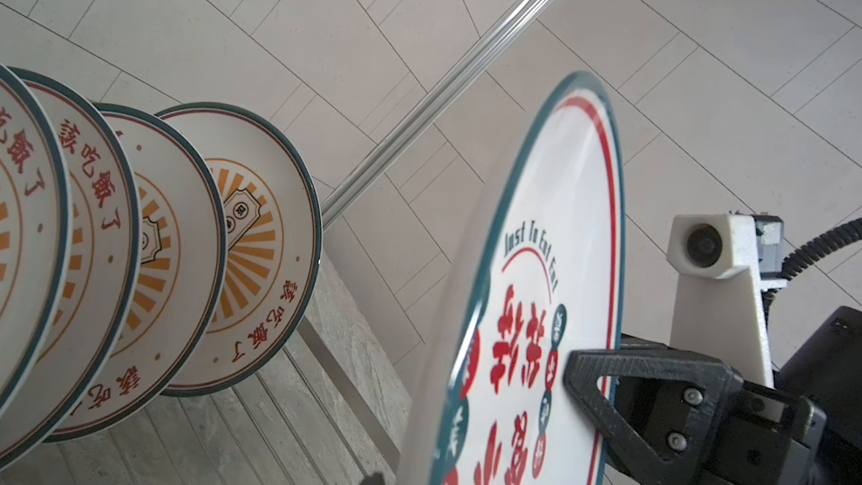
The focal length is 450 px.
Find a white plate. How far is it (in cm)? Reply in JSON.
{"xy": [255, 162], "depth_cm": 33.8}
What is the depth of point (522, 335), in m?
0.155
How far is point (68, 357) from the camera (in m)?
0.187
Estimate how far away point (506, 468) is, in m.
0.152
